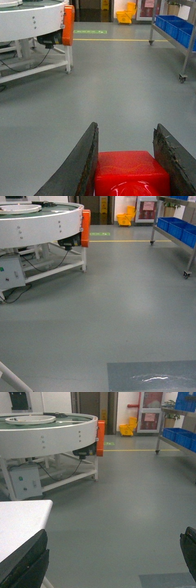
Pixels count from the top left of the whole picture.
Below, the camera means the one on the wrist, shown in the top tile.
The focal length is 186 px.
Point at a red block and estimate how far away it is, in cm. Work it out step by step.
Position in the image: (131, 173)
Endpoints: (95, 173), (167, 173)
Span in the image = 167 - 95 = 72 px
Physical span ≈ 3.1 cm
Distance = focal length × physical span / span in the image = 186 × 3.1 / 72 = 8.0 cm
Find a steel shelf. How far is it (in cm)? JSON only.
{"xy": [192, 40], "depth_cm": 201.1}
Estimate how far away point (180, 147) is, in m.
0.077
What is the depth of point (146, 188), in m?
0.074
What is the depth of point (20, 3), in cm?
216.8
